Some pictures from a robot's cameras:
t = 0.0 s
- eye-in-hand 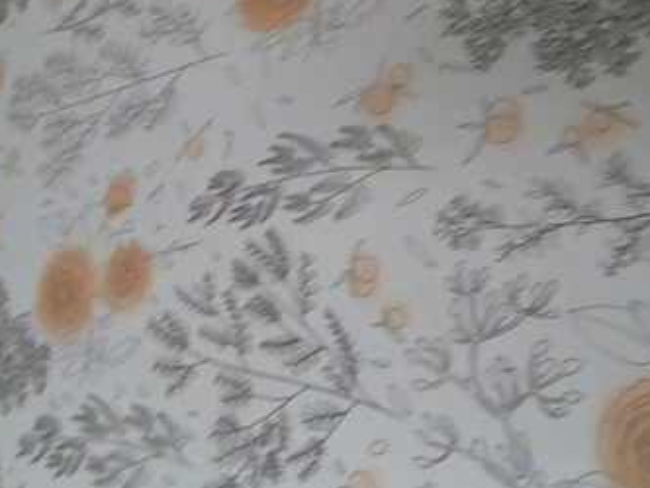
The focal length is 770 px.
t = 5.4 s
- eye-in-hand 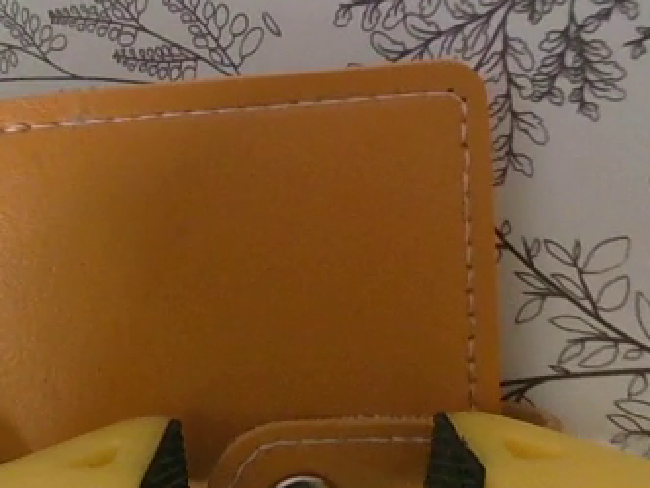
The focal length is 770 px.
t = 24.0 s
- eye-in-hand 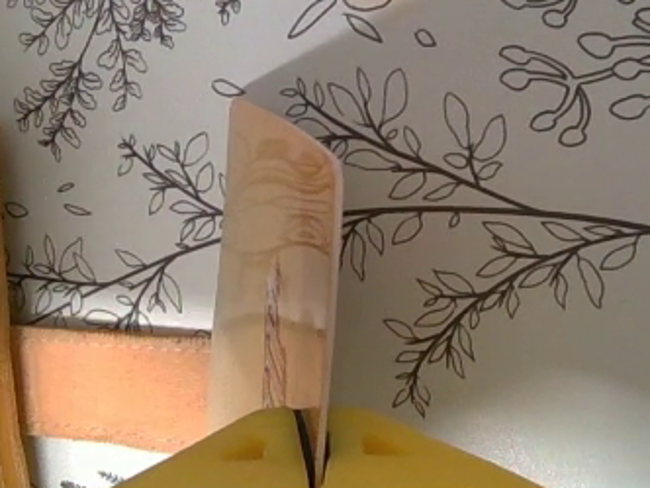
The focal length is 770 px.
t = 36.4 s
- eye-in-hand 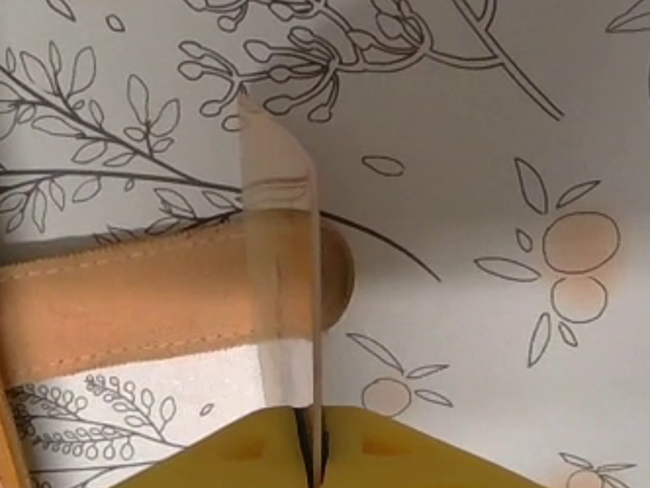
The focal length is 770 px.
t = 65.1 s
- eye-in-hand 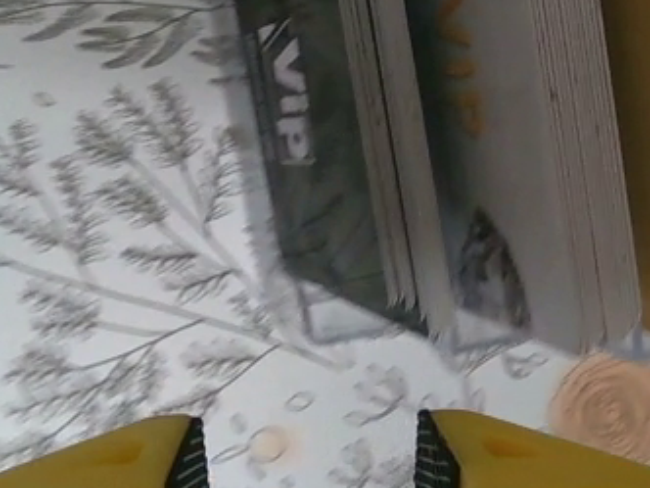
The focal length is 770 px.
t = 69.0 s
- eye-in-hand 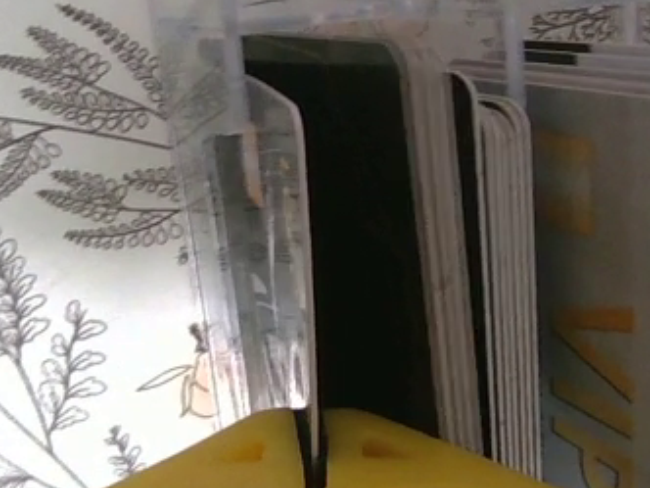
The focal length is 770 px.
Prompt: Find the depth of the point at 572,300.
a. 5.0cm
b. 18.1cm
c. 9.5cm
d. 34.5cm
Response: c

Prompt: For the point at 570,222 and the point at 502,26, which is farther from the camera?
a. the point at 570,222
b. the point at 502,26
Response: b

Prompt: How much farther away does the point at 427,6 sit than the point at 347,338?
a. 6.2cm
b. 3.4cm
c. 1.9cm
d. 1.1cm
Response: b

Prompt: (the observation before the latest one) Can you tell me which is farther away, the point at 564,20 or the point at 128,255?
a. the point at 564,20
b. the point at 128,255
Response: b

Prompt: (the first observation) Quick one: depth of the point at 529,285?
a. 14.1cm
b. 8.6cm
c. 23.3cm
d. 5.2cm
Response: c

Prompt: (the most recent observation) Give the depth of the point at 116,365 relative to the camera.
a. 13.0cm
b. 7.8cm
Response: a

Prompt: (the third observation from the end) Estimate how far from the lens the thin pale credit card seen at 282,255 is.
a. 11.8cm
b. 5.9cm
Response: a

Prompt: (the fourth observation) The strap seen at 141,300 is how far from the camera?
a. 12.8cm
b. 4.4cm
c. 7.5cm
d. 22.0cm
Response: a

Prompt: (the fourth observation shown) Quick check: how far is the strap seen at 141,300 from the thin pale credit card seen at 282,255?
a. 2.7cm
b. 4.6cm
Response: a

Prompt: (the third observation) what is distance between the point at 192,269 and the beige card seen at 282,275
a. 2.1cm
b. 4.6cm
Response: a

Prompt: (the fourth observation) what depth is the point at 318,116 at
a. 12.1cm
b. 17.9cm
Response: a

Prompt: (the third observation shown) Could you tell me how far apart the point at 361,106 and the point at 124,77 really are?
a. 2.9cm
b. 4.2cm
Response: b

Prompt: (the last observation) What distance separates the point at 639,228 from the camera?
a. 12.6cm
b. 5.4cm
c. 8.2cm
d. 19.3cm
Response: c

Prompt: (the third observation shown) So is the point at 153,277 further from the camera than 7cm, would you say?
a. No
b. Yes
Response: b

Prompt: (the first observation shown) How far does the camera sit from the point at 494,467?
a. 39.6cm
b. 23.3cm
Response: b

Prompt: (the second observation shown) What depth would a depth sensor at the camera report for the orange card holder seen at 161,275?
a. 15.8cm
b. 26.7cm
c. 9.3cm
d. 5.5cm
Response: c

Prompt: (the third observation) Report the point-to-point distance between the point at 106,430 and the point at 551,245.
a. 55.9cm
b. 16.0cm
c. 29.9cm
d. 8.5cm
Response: d

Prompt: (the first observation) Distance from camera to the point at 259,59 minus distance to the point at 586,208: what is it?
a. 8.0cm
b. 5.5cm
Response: a

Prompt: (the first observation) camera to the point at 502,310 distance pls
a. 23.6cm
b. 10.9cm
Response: a

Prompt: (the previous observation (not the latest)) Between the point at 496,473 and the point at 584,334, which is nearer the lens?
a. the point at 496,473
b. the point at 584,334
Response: a

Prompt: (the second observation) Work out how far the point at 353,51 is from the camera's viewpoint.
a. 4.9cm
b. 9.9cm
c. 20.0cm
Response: b

